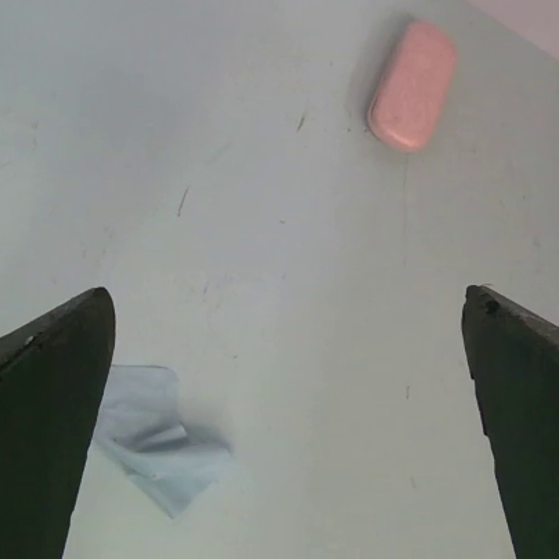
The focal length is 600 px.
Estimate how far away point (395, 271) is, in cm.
52.5
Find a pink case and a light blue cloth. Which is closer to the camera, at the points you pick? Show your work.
Pink case: at (418, 75), depth ≈ 56.6 cm
Light blue cloth: at (175, 458), depth ≈ 39.4 cm
Depths: 39.4 < 56.6
Closer: light blue cloth
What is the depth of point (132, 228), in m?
0.434
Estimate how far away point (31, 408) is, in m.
0.102
